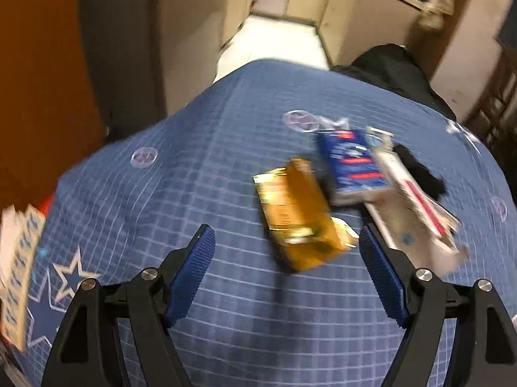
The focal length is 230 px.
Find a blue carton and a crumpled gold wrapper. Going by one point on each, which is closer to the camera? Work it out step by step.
Blue carton: pixel (351, 165), depth ≈ 20.6 cm
Crumpled gold wrapper: pixel (299, 218), depth ≈ 18.1 cm
Depths: 18.1 < 20.6
Answer: crumpled gold wrapper
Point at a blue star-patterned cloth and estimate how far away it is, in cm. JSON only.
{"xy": [227, 343], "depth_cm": 13.2}
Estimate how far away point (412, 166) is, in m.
0.240
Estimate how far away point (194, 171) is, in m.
0.225
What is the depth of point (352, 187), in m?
0.191
